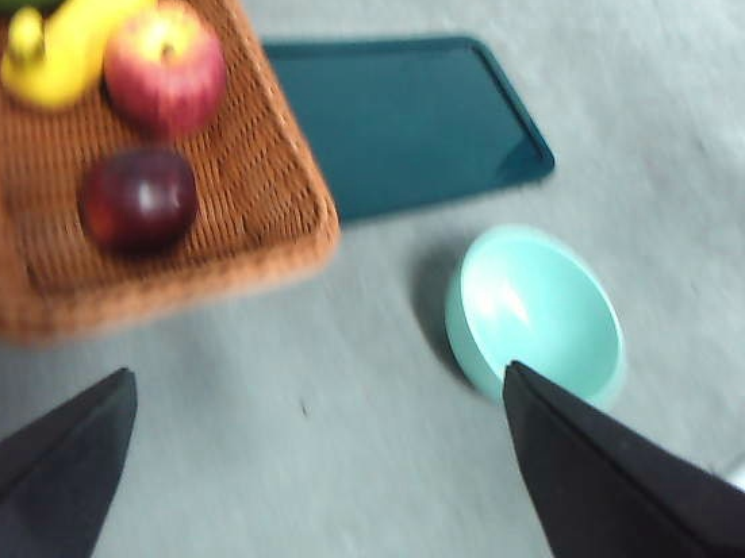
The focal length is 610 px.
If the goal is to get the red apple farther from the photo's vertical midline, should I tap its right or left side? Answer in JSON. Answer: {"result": "right"}
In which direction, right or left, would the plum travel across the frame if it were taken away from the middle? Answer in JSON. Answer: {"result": "left"}
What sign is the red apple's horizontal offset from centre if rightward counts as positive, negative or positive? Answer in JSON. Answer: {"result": "negative"}
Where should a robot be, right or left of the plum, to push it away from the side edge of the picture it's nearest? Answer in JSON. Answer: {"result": "left"}
